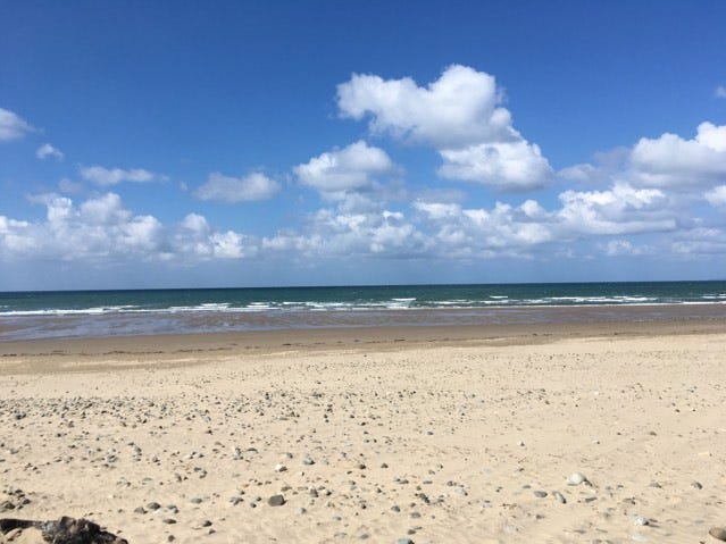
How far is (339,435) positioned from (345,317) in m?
37.4

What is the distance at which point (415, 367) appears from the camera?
17222 millimetres

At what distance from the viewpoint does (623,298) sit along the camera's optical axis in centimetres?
7923

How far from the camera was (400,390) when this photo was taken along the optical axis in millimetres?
13049

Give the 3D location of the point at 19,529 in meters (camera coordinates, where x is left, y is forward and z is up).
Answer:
(2.87, 4.58, -2.16)

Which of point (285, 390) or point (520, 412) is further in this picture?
point (285, 390)

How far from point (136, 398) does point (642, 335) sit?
83.4ft

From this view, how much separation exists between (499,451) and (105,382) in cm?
1217

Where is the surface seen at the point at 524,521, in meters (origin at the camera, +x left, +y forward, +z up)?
(-1.66, 5.64, -2.57)

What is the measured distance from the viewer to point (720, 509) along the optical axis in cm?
589

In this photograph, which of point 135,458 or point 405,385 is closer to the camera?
point 135,458

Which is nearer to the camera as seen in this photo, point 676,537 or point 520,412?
point 676,537

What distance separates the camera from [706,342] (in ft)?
77.9

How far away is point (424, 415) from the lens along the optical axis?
34.0ft

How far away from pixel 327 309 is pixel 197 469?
5196cm

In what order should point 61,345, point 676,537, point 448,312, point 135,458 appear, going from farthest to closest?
point 448,312 → point 61,345 → point 135,458 → point 676,537

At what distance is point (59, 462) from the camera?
7716 millimetres

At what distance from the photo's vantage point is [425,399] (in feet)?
38.9

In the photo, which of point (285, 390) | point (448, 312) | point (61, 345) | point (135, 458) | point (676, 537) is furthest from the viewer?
point (448, 312)

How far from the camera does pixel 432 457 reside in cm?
784

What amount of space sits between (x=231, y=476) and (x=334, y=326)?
30.8 m

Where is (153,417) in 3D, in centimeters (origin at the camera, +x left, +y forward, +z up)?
(400, 1050, -279)

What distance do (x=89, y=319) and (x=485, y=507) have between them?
48.9 metres
